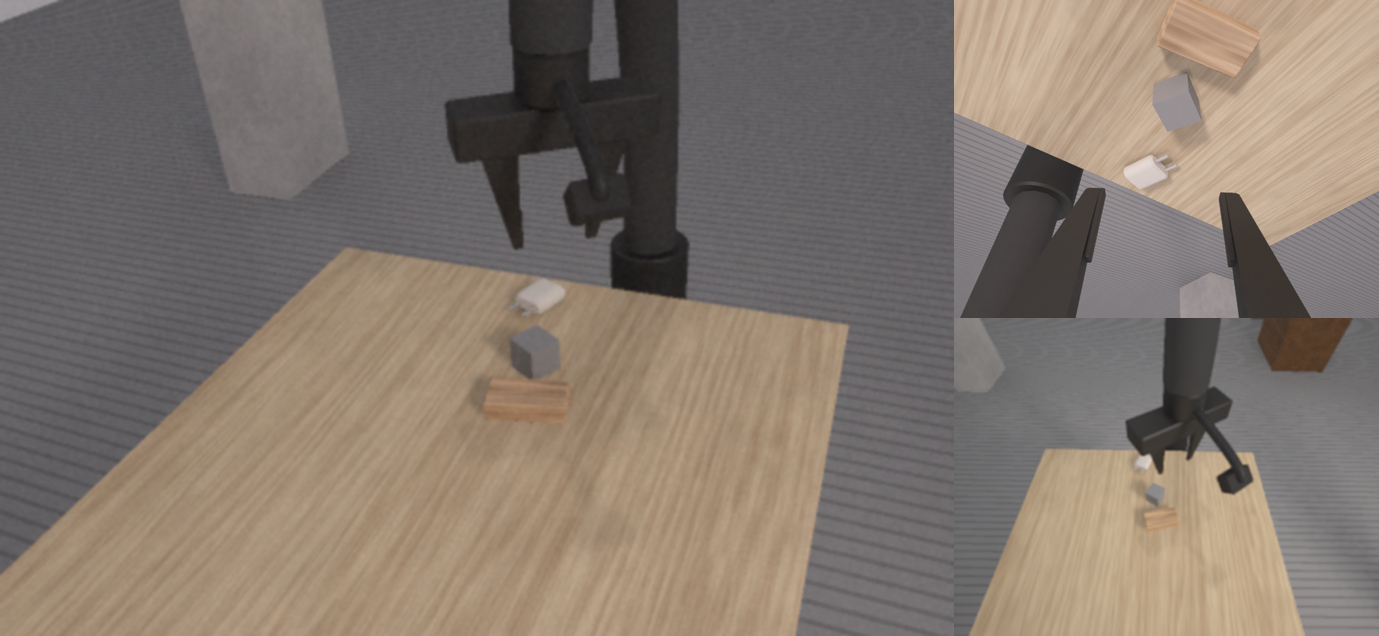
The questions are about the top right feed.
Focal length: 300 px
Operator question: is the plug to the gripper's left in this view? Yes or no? Yes.
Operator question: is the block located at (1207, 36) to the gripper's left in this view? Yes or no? No.
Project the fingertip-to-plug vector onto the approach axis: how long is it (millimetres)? 153mm.
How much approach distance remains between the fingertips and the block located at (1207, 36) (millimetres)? 147mm.
